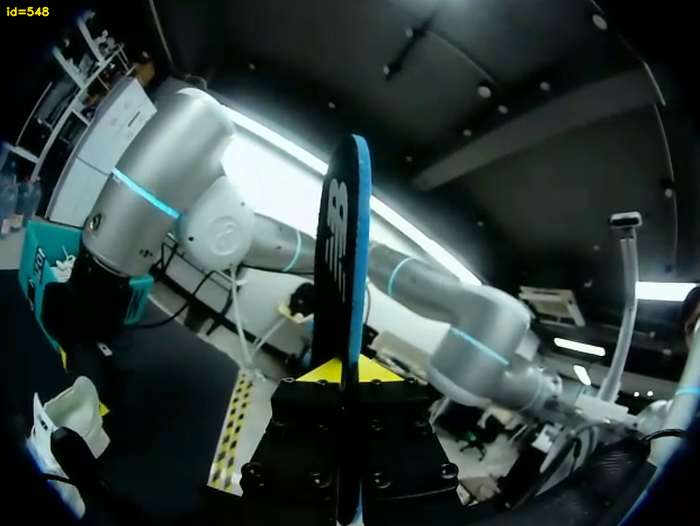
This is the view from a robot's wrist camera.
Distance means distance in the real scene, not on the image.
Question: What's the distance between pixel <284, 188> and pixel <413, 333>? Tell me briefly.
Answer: They're about 2.89 metres apart.

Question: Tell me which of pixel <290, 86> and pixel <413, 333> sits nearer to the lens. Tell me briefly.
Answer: Going with pixel <290, 86>.

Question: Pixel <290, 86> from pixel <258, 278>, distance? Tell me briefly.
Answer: ~2.72 metres

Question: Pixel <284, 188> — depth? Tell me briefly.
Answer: Its depth is about 3.08 metres.

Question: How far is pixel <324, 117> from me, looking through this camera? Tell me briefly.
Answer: It's about 2.93 metres away.

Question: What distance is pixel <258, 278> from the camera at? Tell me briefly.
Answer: Looks like 2.93 metres.

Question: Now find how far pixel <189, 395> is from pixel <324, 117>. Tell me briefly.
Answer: roughly 3.47 metres

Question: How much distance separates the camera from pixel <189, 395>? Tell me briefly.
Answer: Close to 0.43 metres.

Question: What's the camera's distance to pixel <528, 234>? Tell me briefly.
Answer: Its depth is about 2.77 metres.

